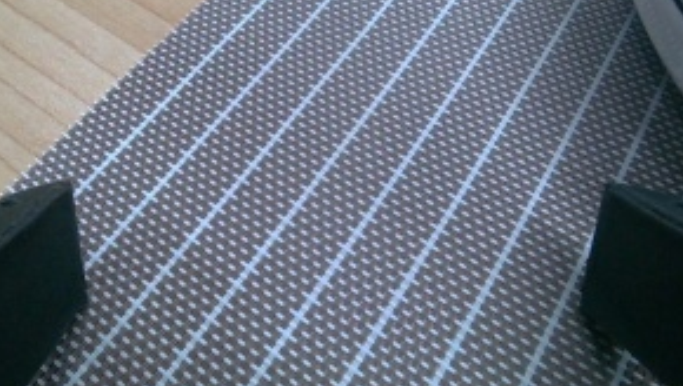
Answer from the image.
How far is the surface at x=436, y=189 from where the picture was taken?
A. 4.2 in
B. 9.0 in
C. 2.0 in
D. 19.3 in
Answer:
A
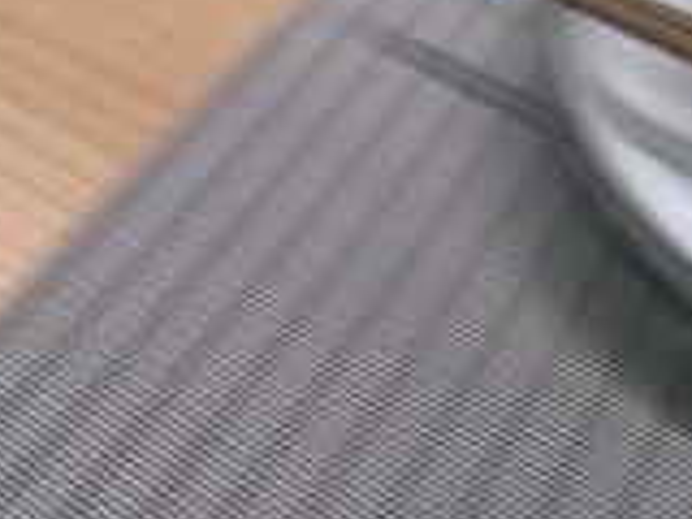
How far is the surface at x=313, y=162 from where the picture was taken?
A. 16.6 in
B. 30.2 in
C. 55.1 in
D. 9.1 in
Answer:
D
